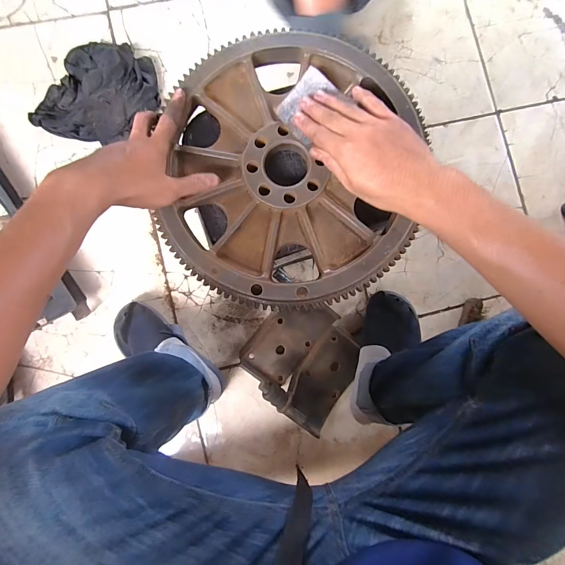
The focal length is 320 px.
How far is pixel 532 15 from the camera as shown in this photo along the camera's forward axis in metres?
0.73

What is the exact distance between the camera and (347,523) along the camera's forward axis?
376mm

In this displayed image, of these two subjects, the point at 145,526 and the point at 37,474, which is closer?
the point at 37,474

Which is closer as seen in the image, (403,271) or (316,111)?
(316,111)

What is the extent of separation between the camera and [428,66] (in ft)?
2.34

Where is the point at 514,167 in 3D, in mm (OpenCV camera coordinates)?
(525, -265, 738)

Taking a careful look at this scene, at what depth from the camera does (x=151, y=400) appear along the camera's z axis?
35.7 cm

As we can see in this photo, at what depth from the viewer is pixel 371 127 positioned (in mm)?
297

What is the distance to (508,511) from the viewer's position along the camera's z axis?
306mm

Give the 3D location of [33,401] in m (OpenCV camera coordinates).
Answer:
(-0.207, 0.097, 0.262)

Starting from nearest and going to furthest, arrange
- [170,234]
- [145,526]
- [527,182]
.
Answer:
1. [145,526]
2. [170,234]
3. [527,182]

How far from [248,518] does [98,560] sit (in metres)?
0.15

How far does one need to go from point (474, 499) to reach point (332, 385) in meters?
0.36

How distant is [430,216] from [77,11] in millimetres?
859

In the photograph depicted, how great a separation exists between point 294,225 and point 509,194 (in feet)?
2.10

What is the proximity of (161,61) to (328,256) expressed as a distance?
61.9cm

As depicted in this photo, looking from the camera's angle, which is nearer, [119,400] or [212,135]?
[119,400]

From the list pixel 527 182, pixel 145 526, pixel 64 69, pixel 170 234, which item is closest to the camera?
pixel 145 526

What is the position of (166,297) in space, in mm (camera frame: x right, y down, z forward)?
(-241, 28, 655)

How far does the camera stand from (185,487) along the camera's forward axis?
29.5cm

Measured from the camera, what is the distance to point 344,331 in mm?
660

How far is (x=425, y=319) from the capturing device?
0.72 metres

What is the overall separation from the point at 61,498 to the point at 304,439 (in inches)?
21.22
